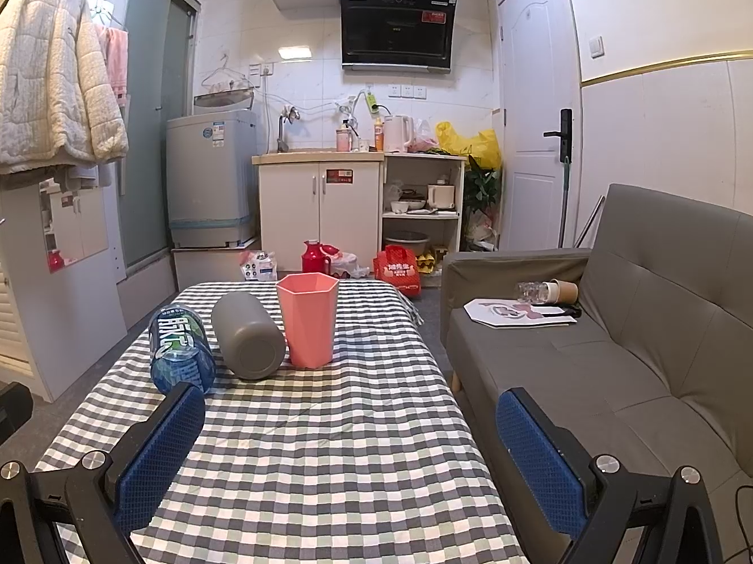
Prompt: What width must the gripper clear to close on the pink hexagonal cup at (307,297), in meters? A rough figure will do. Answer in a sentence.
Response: The true width of the pink hexagonal cup at (307,297) is 0.06m.

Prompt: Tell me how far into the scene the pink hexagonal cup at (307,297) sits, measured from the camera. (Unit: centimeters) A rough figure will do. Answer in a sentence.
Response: The pink hexagonal cup at (307,297) sits 36cm from the camera.

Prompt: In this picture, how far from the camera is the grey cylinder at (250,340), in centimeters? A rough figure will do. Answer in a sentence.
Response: The distance between the lens and the grey cylinder at (250,340) is 35cm.

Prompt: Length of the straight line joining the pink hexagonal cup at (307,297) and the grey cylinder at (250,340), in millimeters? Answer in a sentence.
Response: The pink hexagonal cup at (307,297) and the grey cylinder at (250,340) are 74mm apart.

